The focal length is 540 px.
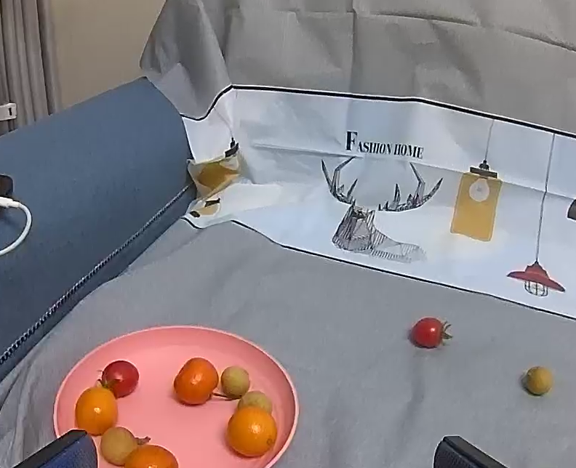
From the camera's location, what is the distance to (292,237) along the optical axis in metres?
0.723

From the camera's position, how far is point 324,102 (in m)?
0.794

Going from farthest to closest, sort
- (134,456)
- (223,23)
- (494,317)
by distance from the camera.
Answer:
(223,23), (494,317), (134,456)

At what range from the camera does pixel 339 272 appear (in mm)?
656

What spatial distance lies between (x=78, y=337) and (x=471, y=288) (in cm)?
45.3

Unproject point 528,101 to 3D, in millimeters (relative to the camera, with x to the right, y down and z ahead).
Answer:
(341, -198, 713)

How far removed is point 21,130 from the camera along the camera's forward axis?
60.1 cm

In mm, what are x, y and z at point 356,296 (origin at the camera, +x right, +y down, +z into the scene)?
(77, 71, 615)

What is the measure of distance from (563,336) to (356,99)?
0.436 metres

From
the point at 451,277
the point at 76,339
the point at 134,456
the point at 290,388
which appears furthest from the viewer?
the point at 451,277

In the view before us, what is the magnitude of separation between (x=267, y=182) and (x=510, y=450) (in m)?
0.548

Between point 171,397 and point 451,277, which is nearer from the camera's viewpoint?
point 171,397

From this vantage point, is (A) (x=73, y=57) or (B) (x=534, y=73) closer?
(B) (x=534, y=73)

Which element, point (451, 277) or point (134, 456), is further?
point (451, 277)

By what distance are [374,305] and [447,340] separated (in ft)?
0.306

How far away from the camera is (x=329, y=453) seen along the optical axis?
0.409 m

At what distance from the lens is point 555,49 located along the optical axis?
68.9 centimetres

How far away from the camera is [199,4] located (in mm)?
783

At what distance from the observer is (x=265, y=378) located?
0.465 meters

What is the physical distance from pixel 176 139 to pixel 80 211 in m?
0.233

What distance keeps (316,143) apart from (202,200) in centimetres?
19.0

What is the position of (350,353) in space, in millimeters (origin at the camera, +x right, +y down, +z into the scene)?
(62, 117, 527)

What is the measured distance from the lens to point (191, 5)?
0.785 m
